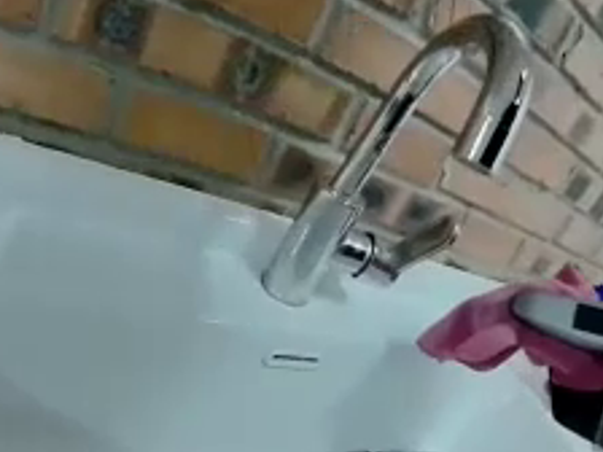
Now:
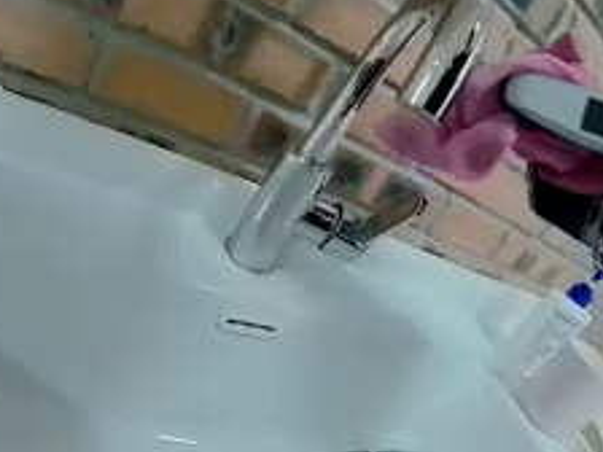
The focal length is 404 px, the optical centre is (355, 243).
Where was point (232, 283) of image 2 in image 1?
[273, 319]
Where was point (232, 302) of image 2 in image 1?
[275, 338]
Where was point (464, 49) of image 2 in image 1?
[512, 102]
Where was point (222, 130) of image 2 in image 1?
[248, 167]
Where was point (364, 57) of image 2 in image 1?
[393, 93]
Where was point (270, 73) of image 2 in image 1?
[293, 108]
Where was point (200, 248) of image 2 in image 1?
[238, 289]
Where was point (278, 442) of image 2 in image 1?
out of view
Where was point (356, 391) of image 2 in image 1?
[395, 411]
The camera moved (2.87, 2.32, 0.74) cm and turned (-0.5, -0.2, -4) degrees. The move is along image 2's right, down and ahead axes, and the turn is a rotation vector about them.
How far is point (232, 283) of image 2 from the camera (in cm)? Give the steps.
Match in image 1: (273, 319)
Lens distortion: small
Corrected for the turn = (273, 319) rotated by (0.5, 0.2, 4) degrees = (270, 309)
Shift in x = 270 - 232 = 38 px
Pixels from centre = 270 - 355 = -85 px
Depth = (focal length * move right - pixels from centre * move ahead) / shift = (404 * 2.87 - (-85) * 0.74) / 38 = (1159.48 - (-62.9)) / 38 = 1222.38 / 38 = 32.2 cm
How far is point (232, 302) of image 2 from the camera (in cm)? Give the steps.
Match in image 1: (275, 338)
Lens distortion: small
Corrected for the turn = (275, 338) rotated by (0.5, 0.2, 4) degrees = (270, 328)
Shift in x = 270 - 232 = 38 px
Pixels from centre = 270 - 355 = -85 px
Depth = (focal length * move right - pixels from centre * move ahead) / shift = (404 * 2.87 - (-85) * 0.74) / 38 = (1159.48 - (-62.9)) / 38 = 1222.38 / 38 = 32.2 cm
